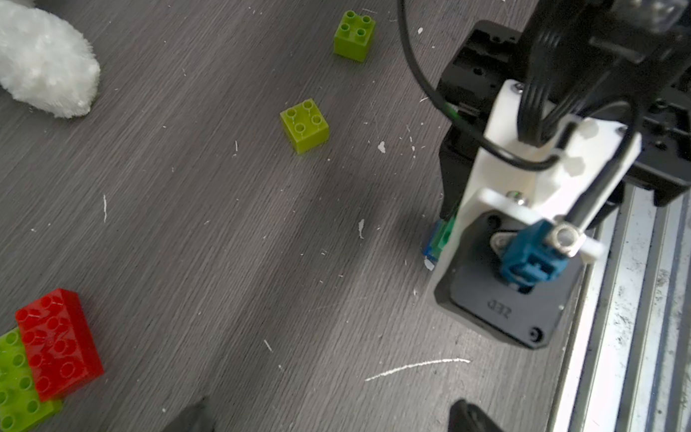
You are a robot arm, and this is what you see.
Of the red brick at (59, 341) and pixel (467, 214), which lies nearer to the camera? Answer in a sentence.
Between pixel (467, 214) and the red brick at (59, 341), the nearer to the camera turns out to be pixel (467, 214).

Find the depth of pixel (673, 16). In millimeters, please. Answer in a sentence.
From the lens, pixel (673, 16) is about 112 mm away.

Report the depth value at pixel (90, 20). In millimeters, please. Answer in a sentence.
The depth of pixel (90, 20) is 334 mm.

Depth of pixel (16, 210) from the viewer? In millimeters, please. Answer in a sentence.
From the lens, pixel (16, 210) is about 259 mm away.

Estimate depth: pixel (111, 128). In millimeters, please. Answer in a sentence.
As far as I can tell, pixel (111, 128) is 292 mm from the camera.

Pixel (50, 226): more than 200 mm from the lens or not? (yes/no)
Yes

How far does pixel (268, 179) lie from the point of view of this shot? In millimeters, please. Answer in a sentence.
Measured from the camera, pixel (268, 179) is 287 mm away.

